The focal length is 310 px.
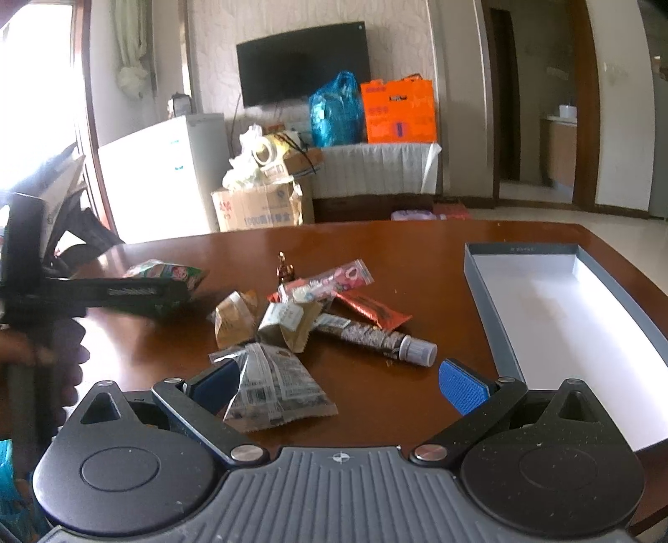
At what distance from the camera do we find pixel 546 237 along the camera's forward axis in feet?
1.564

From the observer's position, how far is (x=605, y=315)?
27.0 centimetres

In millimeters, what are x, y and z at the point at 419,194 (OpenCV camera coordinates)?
(496, -580, 1853)

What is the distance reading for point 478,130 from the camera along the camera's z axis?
1.914 metres

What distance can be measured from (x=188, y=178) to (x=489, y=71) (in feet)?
7.336

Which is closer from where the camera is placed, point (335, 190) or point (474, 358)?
point (474, 358)

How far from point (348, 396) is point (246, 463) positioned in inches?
7.93

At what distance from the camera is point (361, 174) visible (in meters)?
1.837

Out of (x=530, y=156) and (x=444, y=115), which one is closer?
(x=444, y=115)

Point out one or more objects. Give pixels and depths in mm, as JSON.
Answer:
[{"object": "small white refrigerator", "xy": [167, 175], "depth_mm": 1748}, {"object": "pale cushioned sofa", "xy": [378, 169], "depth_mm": 1803}, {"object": "black flat-screen television", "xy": [304, 62], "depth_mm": 1816}, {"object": "glossy brown wooden table", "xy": [417, 246], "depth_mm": 490}]

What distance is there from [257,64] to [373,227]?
2.123 metres

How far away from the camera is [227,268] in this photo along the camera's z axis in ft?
1.648

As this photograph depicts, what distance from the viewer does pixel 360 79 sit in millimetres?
1840

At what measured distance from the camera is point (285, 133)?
1.614 meters

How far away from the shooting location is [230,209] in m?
1.675

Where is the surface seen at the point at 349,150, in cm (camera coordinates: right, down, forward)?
(5.3, -81.9, 175.7)

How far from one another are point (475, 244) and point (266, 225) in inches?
58.09

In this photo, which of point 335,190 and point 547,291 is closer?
point 547,291
